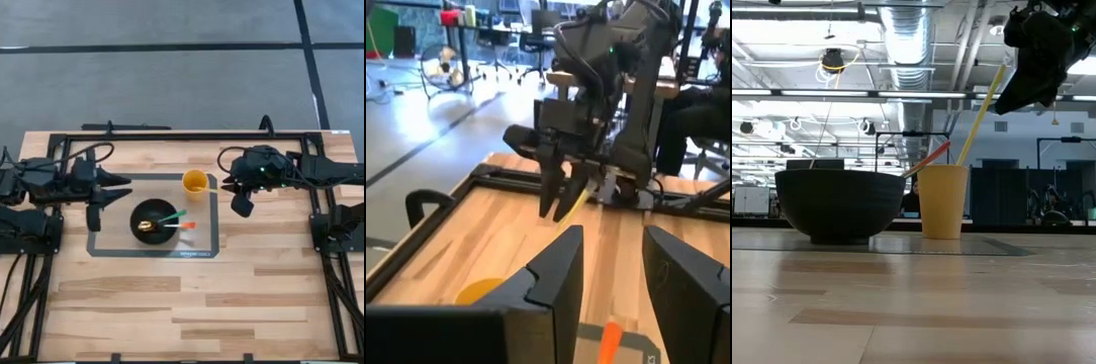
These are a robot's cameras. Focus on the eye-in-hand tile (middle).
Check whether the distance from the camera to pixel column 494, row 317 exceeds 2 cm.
Yes

